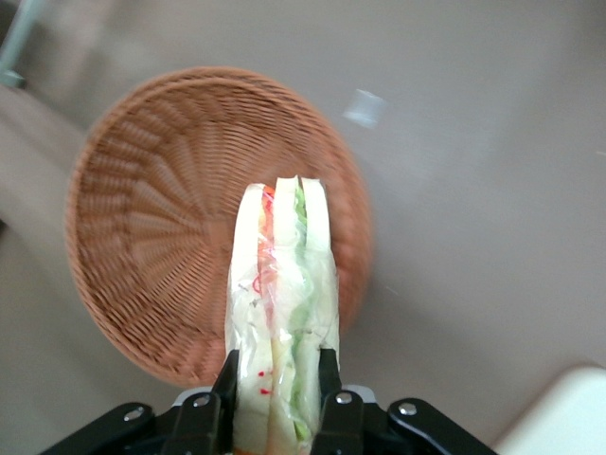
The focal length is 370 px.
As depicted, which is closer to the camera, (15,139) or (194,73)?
(194,73)

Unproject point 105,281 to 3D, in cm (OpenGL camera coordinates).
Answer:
(-20.1, -4.8, -36.7)

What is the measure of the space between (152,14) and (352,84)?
225 mm

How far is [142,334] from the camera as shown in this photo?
1.196ft

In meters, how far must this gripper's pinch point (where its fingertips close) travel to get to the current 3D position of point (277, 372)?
0.03

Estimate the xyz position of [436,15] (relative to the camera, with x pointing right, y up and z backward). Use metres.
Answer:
(0.120, 0.199, -0.334)

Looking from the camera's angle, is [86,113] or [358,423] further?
[86,113]

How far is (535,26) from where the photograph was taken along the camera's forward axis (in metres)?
0.32

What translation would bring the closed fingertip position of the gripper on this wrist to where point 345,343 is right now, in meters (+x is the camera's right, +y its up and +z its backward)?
(0.052, -0.059, -0.208)

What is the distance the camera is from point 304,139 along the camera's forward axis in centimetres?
32.8

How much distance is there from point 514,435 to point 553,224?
0.20 m

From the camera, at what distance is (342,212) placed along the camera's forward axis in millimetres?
319

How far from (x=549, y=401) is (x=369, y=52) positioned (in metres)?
0.37

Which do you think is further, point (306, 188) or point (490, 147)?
point (490, 147)

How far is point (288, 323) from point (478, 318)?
0.870 feet

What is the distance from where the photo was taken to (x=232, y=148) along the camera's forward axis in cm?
36.3

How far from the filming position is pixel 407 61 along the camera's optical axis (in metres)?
0.34

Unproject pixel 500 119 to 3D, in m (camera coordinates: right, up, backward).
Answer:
(0.176, 0.102, -0.331)

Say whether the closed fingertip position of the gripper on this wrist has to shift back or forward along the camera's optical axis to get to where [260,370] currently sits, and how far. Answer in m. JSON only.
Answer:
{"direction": "back", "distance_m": 0.027}

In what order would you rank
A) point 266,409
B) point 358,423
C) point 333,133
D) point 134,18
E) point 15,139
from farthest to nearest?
point 15,139 → point 134,18 → point 333,133 → point 266,409 → point 358,423

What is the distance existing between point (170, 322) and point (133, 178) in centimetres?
15.5

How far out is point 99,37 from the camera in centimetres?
39.5

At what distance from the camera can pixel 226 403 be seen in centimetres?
12.0

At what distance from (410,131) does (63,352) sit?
0.46 metres

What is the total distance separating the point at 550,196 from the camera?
12.93 inches

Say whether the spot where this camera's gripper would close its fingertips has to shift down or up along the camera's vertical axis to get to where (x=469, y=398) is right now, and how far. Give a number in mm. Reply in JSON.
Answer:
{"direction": "down", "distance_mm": 108}

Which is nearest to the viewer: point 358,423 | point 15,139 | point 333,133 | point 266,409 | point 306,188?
point 358,423
